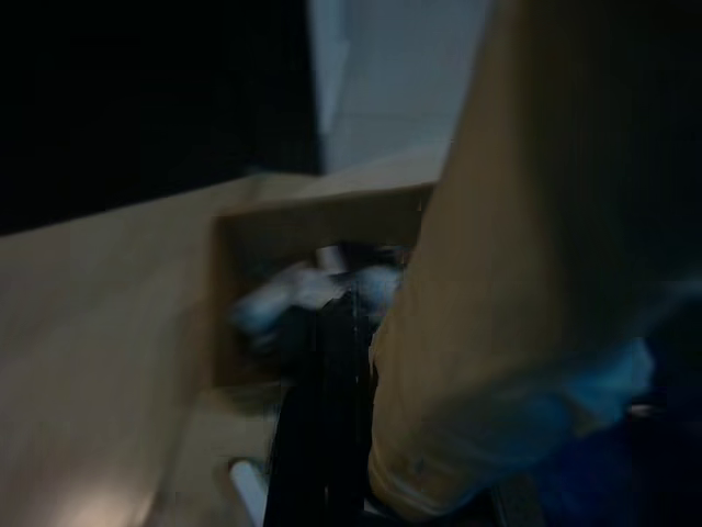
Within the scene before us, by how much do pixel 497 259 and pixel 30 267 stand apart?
98.4cm

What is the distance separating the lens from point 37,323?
77.9 centimetres

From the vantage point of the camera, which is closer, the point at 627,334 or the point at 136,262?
the point at 627,334

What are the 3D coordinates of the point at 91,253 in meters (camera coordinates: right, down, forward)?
(-0.490, -0.015, 0.826)

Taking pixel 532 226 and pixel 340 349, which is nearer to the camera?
pixel 532 226

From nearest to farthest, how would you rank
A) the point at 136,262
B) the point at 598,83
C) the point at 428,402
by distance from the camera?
the point at 598,83 < the point at 428,402 < the point at 136,262

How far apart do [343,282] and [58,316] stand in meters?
0.513

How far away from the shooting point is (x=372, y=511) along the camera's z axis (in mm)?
61

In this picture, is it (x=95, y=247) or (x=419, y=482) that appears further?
(x=95, y=247)

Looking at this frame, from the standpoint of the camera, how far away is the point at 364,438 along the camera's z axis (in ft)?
0.209

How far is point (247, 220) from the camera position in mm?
709

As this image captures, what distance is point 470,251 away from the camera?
0.158 feet

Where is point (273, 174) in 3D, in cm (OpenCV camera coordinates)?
(-16.5, -17.8, 91.2)

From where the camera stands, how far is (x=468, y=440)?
0.056 metres

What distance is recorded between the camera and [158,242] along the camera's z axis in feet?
2.737

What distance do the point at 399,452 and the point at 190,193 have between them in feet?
2.954

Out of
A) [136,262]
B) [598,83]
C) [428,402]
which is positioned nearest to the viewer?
[598,83]

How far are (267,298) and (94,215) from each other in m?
0.418

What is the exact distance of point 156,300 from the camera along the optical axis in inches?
30.99

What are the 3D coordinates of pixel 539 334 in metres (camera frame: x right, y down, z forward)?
(0.019, 0.007, 0.045)

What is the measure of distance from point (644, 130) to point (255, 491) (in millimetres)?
690

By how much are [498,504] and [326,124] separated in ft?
2.787

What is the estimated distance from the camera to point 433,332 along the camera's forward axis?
2.15 inches
